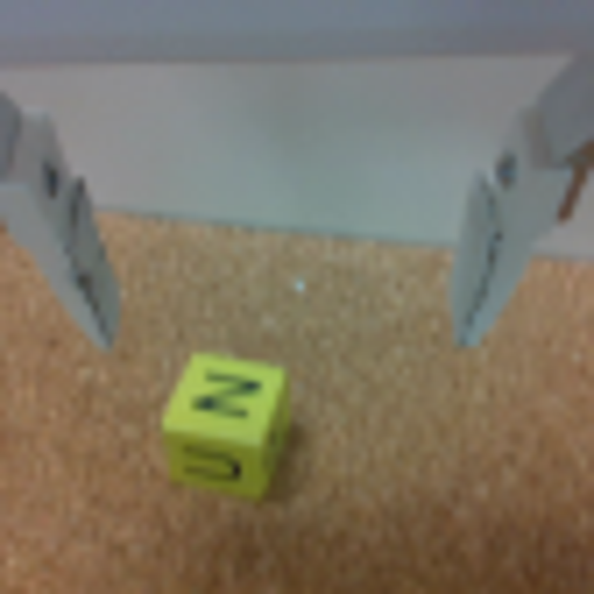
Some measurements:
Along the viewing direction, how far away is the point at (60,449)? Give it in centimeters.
28.2 cm
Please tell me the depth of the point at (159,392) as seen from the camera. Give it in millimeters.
302 mm
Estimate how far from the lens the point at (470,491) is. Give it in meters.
0.270 m
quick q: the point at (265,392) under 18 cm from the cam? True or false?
false
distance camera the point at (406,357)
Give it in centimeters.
31.6 cm
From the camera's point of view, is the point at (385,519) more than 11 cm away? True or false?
true
